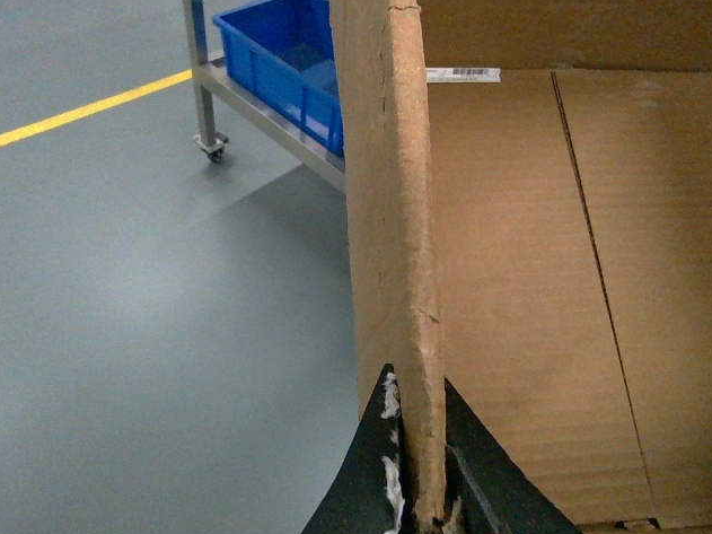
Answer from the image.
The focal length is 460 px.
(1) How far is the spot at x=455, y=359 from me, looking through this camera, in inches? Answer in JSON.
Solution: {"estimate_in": 10.0}
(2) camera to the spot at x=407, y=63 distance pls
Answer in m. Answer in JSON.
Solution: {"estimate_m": 0.079}
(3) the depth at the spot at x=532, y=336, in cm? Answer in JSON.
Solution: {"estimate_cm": 26.0}
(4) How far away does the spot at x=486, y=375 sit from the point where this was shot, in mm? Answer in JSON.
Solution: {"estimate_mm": 251}
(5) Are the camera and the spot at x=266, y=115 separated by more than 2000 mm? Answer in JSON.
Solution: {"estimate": false}
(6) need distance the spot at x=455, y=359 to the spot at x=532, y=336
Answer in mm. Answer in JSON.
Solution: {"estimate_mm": 48}
